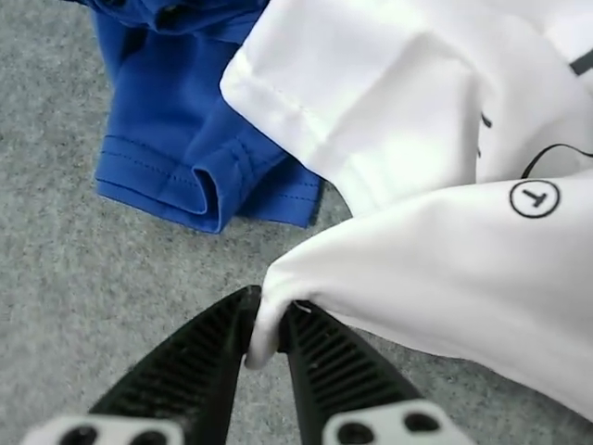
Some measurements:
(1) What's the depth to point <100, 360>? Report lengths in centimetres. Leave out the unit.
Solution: 21.2
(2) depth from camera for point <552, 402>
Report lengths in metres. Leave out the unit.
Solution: 0.153
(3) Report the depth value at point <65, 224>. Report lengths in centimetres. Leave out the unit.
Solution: 22.0
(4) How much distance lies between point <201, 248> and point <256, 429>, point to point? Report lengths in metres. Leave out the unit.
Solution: 0.082
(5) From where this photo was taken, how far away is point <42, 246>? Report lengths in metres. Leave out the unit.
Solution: 0.224
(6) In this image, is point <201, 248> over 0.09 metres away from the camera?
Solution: yes
